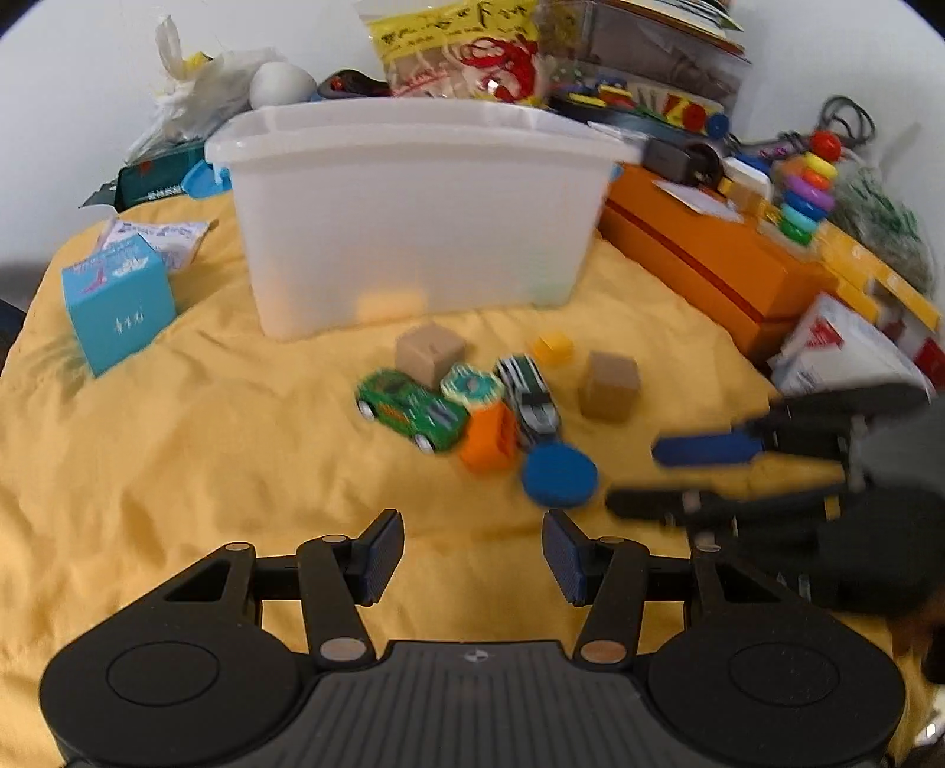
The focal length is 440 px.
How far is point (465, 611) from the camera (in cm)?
16.8
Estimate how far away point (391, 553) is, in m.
0.121
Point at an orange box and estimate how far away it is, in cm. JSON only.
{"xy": [709, 259], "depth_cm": 33.9}
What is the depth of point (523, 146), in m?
0.217
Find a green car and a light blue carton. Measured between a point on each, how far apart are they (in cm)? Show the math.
Green car: pixel (411, 409), depth ~ 22.6 cm
Light blue carton: pixel (118, 303), depth ~ 22.1 cm
Offset across the image ~ 22.3 cm
Depth offset = 22.6 - 22.1 = 0.5 cm
Straight-line distance = sqrt(offset across the image**2 + depth offset**2) = sqrt(22.3**2 + 0.5**2) = 22.3 cm
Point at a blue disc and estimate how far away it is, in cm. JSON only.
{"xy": [558, 475], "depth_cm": 21.5}
